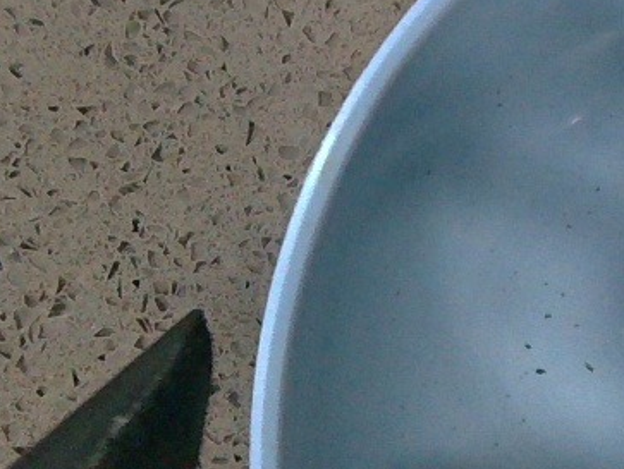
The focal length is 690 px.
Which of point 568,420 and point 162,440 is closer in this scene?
point 162,440

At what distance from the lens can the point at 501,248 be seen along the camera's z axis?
0.124 metres

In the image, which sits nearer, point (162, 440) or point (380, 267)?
point (162, 440)

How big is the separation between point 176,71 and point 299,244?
0.208ft

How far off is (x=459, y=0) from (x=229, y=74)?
0.060 meters

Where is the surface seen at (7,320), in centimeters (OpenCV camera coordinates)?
(-5.0, 1.4, 12.1)

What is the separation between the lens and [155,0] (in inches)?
4.82

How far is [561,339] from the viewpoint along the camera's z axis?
0.125m

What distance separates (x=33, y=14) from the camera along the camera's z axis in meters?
0.121

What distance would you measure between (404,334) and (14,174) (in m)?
0.072

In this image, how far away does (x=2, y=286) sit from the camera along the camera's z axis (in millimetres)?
121

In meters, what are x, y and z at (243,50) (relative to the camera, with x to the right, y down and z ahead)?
(-0.012, -0.033, 0.123)

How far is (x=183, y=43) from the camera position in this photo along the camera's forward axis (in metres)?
0.123

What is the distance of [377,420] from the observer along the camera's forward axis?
0.384ft

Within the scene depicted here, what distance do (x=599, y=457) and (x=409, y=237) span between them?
0.054 meters

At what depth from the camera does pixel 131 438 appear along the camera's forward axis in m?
0.077

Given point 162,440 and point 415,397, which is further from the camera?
point 415,397

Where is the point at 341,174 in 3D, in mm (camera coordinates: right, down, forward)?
(3, -6, 72)

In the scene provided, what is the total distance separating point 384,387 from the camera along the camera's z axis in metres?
0.119

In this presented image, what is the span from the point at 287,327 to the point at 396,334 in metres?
0.052

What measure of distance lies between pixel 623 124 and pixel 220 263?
79 millimetres
